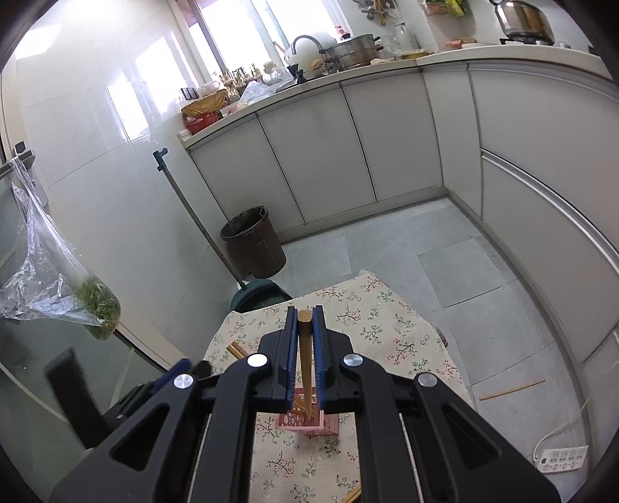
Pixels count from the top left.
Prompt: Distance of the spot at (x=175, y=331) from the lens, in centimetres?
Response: 70.9 cm

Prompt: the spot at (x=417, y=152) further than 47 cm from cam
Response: yes

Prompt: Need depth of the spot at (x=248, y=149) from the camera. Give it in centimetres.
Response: 104.0 cm

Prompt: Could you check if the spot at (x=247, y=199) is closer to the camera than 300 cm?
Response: yes

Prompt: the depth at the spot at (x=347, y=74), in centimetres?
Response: 79.9 cm

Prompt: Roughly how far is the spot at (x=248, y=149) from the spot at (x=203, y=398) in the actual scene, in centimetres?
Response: 115.1 cm

